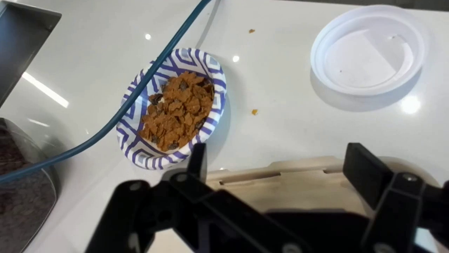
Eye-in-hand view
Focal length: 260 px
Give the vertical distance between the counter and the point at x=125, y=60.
It's 0.0 cm up.

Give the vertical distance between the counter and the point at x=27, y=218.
Its height is 3.1 cm.

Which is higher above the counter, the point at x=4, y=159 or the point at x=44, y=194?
It's the point at x=4, y=159.

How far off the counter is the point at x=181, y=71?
Its height is 1.5 cm.

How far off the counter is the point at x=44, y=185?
Its height is 3.1 cm.

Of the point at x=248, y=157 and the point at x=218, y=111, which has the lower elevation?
It's the point at x=248, y=157.

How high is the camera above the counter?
It's 23.5 cm up.

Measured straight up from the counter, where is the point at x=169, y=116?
It's 1.6 cm up.

